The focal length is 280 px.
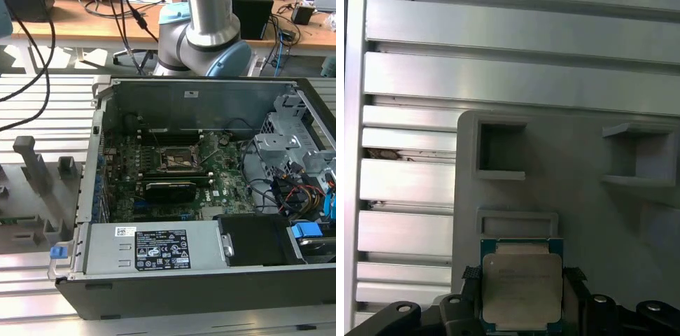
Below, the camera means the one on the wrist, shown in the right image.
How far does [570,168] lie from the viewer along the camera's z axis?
20.6 cm

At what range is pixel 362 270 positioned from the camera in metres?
0.21

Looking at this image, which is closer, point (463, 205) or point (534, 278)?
point (534, 278)

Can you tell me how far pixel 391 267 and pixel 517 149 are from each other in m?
0.13

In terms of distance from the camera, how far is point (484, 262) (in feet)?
0.46

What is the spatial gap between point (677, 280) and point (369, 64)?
0.937 feet

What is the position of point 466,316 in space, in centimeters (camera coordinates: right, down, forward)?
(-1.6, 5.2, 9.6)

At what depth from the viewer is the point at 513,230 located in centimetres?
19.2

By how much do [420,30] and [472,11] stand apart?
0.136ft

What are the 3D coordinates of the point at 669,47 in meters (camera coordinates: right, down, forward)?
(0.121, -0.092, 0.215)

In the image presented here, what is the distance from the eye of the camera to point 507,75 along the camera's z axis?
208 millimetres

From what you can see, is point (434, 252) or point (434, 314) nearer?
point (434, 314)

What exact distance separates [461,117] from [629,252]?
163 mm

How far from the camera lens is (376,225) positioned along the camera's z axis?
206 mm

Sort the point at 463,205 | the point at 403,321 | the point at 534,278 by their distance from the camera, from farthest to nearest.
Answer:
the point at 463,205
the point at 534,278
the point at 403,321

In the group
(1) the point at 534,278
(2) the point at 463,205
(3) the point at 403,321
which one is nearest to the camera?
(3) the point at 403,321

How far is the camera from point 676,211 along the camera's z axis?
17.4 centimetres

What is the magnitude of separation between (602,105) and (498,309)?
0.16 m

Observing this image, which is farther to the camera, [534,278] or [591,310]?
[534,278]

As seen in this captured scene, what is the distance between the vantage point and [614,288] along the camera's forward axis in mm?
212

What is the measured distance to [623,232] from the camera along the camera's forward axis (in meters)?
0.21

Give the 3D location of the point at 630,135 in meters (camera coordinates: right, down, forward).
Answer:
(0.080, -0.022, 0.189)

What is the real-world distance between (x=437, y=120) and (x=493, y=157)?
51mm
